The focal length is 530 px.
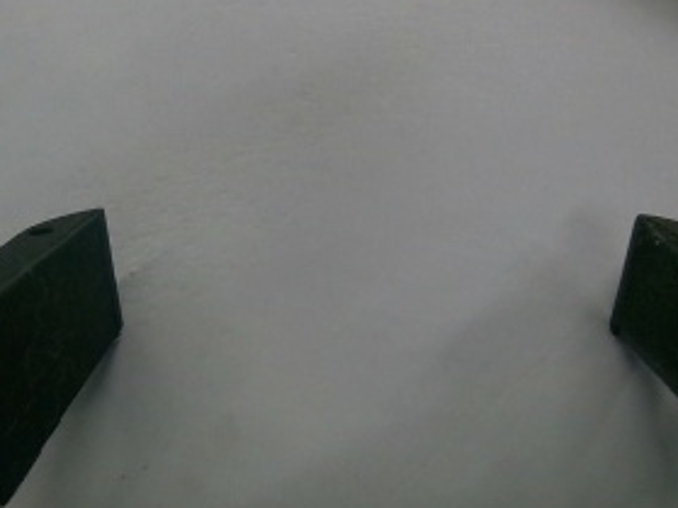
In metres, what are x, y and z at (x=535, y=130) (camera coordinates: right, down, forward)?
(0.044, -0.028, 0.119)

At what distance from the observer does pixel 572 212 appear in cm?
11.0

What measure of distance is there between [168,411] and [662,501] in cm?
8.4

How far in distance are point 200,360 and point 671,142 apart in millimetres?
112

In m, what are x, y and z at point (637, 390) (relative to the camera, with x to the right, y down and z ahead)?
(0.054, 0.025, 0.096)

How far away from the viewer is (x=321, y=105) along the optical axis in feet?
0.391

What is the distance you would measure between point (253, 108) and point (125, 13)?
4.5 centimetres

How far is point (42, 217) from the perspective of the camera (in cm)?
10.4

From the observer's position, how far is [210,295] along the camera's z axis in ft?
0.326

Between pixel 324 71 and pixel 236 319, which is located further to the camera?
pixel 324 71

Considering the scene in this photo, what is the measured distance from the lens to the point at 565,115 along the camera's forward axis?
0.396 feet

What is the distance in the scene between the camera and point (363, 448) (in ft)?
0.294

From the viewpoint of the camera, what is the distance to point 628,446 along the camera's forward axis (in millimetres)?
92

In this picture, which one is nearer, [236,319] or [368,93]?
[236,319]

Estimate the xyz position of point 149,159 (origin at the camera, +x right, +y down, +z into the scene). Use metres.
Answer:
(-0.041, -0.020, 0.111)

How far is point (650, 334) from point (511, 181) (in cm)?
4.5

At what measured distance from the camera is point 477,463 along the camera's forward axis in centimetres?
9.0

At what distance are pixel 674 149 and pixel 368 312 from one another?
8.0cm

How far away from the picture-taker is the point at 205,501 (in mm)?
85

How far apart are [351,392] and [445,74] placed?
78mm

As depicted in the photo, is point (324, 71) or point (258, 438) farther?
point (324, 71)
